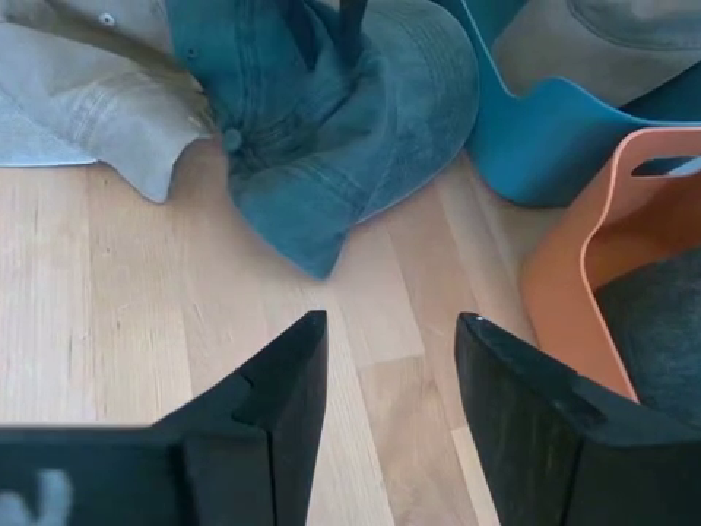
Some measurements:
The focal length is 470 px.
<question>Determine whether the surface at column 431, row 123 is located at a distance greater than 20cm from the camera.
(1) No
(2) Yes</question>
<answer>(2)</answer>
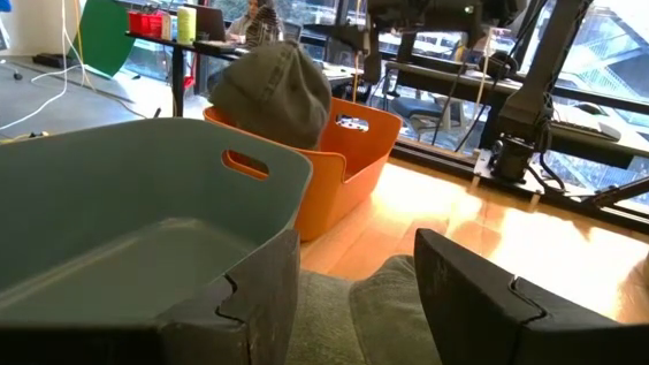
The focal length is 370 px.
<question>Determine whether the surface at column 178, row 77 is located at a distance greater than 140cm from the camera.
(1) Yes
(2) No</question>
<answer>(1)</answer>
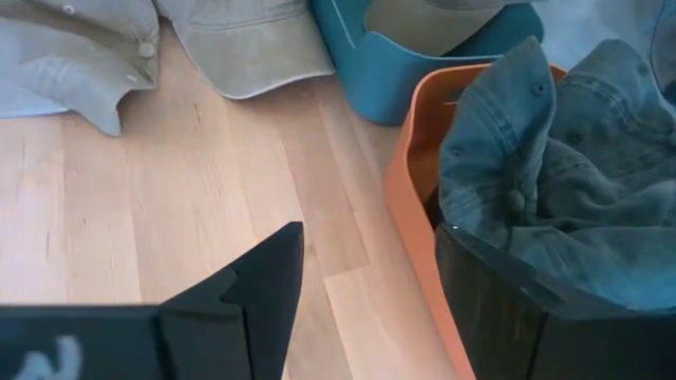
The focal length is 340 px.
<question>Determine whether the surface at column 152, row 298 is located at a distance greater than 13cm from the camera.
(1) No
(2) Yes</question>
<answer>(2)</answer>
